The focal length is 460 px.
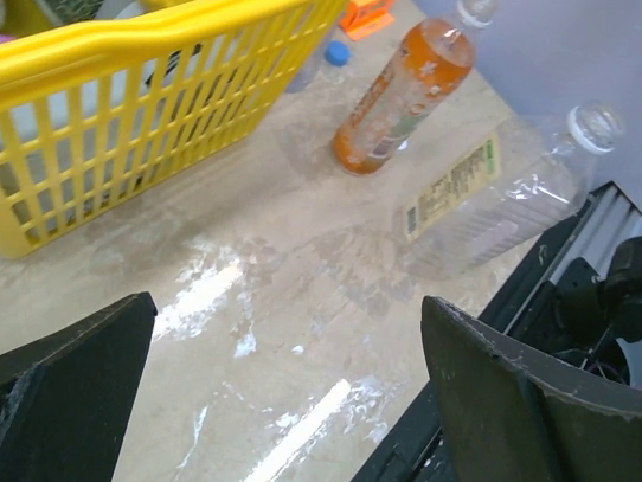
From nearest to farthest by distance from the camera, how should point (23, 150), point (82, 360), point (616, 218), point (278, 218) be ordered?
point (82, 360), point (23, 150), point (278, 218), point (616, 218)

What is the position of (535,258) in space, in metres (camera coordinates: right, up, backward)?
(0.272, -0.022, -0.590)

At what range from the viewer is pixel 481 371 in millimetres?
101

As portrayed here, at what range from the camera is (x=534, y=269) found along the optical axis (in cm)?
58.0

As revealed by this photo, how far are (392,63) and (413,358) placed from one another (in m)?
0.277

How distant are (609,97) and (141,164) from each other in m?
0.651

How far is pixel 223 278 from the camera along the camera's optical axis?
16.02 inches

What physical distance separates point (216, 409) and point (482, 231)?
10.57 inches

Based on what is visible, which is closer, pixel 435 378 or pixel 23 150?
pixel 435 378

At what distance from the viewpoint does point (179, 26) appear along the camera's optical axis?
0.621 ft

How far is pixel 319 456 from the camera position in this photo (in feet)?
1.243

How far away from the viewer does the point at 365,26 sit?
0.637 m

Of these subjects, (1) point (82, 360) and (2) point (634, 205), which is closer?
(1) point (82, 360)

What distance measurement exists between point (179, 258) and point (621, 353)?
528mm

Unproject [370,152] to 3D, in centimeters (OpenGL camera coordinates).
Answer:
(5.0, 9.2, -47.6)

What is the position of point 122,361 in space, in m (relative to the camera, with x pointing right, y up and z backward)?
(-0.054, -0.033, -0.123)

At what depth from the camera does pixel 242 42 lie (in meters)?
0.271

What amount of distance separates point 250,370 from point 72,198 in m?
0.191

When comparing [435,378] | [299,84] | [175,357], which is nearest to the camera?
[435,378]

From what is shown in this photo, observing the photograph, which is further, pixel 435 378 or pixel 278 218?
pixel 278 218

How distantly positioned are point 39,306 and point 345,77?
0.427 metres

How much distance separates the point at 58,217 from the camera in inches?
12.46

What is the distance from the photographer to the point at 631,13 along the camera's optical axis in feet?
1.944
